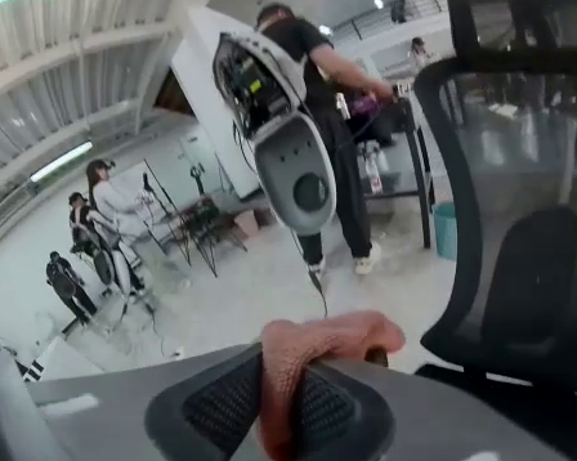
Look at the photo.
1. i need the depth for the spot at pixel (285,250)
1.85 m.
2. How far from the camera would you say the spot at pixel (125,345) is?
1.48 m.
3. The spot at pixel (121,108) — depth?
2.57 m.
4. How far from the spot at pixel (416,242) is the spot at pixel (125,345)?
2.84 m.
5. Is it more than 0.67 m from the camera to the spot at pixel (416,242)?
Yes.
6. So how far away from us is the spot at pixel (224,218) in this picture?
2.96 m.
